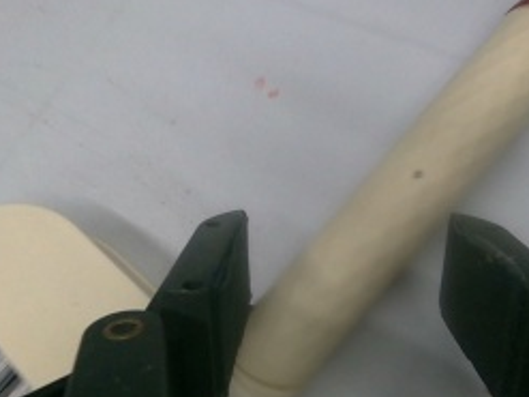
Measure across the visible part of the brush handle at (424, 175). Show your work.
Real span ≈ 2.2 cm
Opposite edges: (393, 148), (457, 203)
Span in pixels = sqrt((457 - 393)^2 + (203 - 148)^2) = 84 px
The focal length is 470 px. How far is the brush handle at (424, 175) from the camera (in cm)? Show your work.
Depth = focal length * real span / span in pixels = 470 * 2.2 / 84 = 12.3 cm
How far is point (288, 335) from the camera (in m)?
0.115
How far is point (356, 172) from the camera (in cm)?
13.4
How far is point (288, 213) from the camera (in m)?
0.131
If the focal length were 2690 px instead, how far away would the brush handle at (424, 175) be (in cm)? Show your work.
Depth = focal length * real span / span in pixels = 2690 * 2.2 / 84 = 70.5 cm
